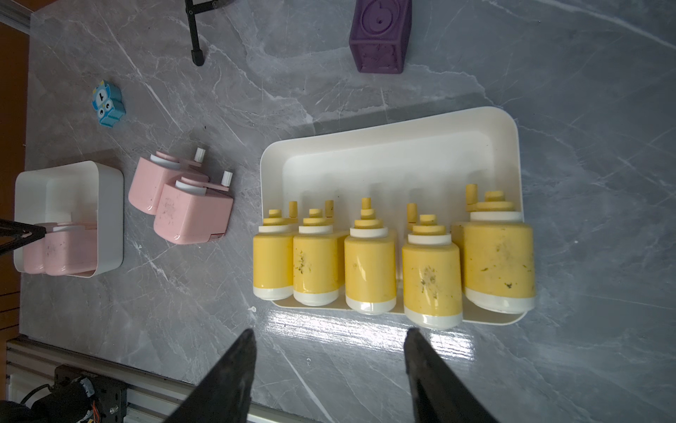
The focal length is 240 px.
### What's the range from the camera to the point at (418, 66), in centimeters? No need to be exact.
The depth is 28 centimeters.

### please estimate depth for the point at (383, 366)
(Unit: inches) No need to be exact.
It's 11 inches away.

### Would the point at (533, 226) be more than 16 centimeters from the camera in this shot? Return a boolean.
true

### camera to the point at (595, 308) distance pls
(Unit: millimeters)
Approximately 222 millimeters.

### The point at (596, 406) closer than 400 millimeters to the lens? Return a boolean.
true

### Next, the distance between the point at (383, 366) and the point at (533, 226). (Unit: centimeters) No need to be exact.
About 22 centimeters, straight-line.

